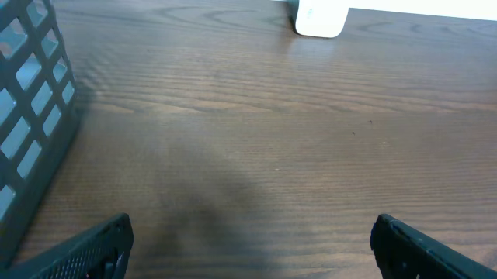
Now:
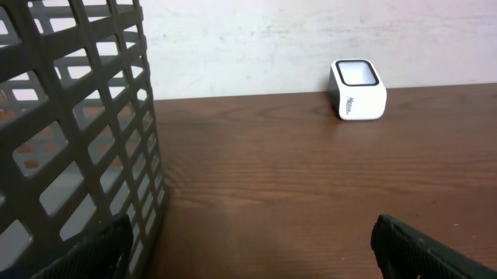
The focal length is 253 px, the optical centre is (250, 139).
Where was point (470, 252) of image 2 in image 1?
[390, 165]
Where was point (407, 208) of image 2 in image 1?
[345, 125]
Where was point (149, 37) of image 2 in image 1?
out of view
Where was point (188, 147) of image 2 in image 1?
[116, 45]
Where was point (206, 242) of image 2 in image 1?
[132, 149]
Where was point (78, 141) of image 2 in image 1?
out of view
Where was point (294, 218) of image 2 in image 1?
[233, 129]
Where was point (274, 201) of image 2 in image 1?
[213, 111]
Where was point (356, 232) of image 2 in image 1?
[293, 146]
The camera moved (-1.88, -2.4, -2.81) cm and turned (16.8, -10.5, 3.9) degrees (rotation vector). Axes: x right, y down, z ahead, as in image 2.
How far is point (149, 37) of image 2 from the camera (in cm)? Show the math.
Match in image 1: out of view, so can't triangulate
Estimated depth: about 53.7 cm
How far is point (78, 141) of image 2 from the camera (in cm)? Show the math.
Match in image 1: out of view, so can't triangulate
Estimated depth: about 12.5 cm
